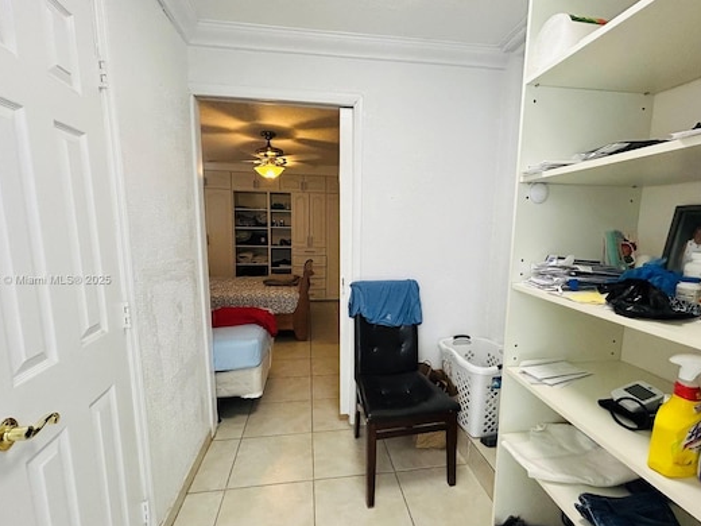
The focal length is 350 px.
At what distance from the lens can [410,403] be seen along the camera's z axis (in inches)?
68.3

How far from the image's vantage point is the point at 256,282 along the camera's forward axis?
189 inches

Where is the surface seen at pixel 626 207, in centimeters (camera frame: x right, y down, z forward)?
(99, -20, 120)

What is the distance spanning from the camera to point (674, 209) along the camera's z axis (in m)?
1.06

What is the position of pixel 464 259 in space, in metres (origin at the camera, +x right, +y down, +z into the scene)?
(0.78, -0.02, 2.32)

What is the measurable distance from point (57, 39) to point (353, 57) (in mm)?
1509

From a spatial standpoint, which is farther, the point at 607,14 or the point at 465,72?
the point at 465,72

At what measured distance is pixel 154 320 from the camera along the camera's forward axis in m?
1.51

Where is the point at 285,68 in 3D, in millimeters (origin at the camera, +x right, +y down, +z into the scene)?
(-365, -1115, 2104)

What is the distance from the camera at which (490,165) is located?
2266 mm

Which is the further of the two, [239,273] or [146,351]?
[239,273]

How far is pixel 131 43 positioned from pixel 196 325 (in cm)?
135

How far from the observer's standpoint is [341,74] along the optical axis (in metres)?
2.14

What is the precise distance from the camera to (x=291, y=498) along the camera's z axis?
5.70 feet

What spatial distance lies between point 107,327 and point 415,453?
1.77m

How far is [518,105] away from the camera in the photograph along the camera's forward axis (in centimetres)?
207

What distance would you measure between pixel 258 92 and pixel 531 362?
1975 mm

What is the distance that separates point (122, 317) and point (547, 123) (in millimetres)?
1604

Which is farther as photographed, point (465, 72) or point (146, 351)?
point (465, 72)

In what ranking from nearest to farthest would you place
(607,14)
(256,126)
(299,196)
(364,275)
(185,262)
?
(607,14)
(185,262)
(364,275)
(256,126)
(299,196)

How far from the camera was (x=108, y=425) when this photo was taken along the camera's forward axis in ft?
3.82

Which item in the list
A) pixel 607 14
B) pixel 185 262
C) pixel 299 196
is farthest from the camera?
pixel 299 196

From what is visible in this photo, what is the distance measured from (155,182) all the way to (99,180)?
404mm
